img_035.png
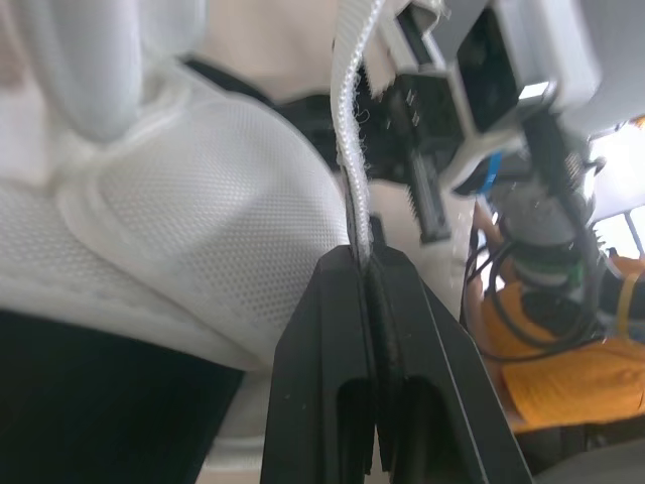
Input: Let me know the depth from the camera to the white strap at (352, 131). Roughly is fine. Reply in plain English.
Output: Roughly 0.08 metres.
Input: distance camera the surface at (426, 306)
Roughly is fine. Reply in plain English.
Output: 0.07 metres from the camera.
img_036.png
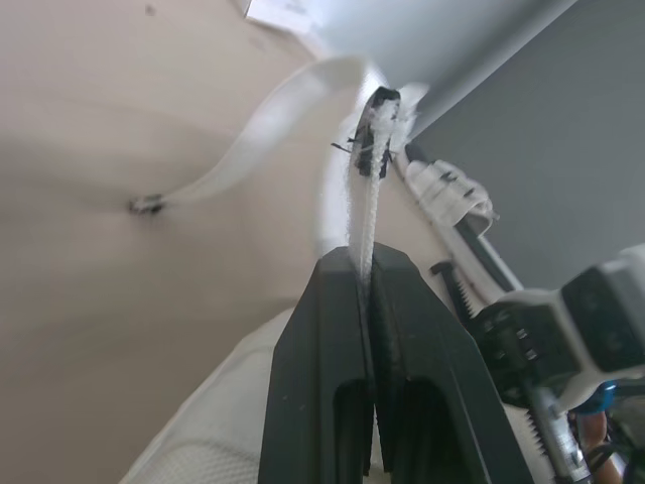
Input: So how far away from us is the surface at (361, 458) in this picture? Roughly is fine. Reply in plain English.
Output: 0.06 metres from the camera.
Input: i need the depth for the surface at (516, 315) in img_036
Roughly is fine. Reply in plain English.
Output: 0.20 metres, roughly.
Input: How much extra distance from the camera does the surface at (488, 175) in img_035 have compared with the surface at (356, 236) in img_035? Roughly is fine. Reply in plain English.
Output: Looks like 0.14 metres.
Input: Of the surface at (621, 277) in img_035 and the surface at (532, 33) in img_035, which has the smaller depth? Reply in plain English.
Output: I'd say the surface at (532, 33) in img_035.
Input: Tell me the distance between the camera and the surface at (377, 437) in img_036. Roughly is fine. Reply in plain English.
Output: Depth: 0.07 metres.
